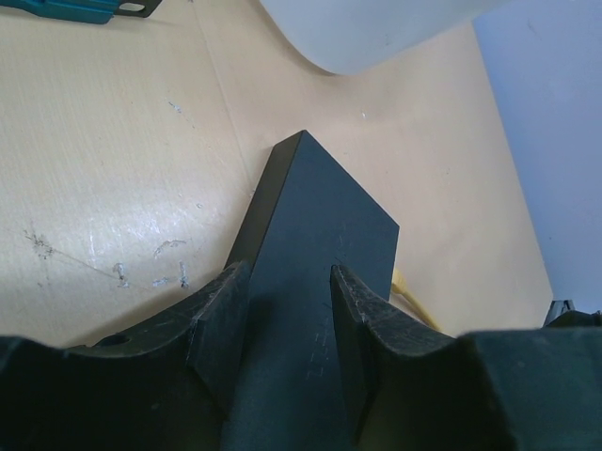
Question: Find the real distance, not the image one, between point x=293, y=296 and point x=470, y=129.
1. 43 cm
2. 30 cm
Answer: 1

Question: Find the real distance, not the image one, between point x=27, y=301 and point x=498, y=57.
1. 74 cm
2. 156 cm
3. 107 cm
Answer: 1

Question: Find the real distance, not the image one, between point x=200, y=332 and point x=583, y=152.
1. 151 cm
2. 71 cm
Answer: 2

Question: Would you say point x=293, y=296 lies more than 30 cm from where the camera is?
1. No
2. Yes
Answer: 1

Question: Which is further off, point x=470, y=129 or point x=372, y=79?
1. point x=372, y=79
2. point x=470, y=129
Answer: 2

